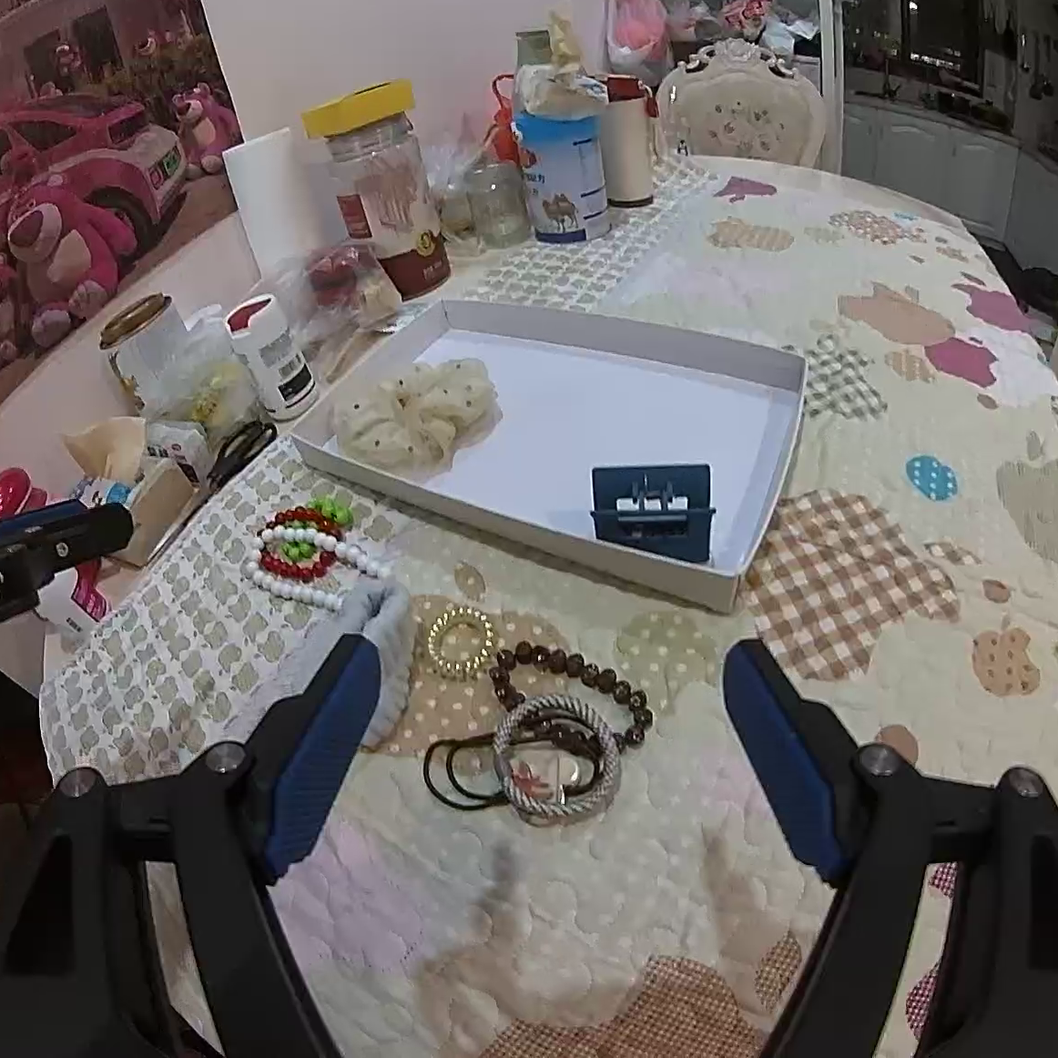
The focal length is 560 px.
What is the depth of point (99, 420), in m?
0.421
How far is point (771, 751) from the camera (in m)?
0.088
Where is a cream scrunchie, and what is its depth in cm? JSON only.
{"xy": [418, 412], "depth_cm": 37.7}
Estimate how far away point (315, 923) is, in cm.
18.7
